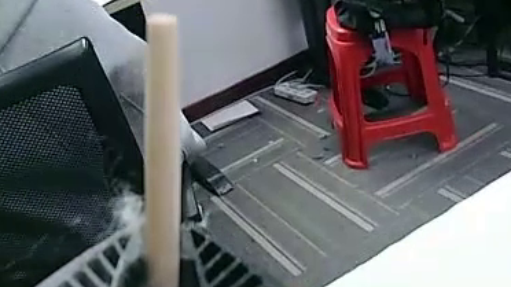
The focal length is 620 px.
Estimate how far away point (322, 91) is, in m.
2.436
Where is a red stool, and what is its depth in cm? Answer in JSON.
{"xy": [350, 48], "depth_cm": 180.1}
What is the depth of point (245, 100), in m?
2.575
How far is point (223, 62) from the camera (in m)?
2.489
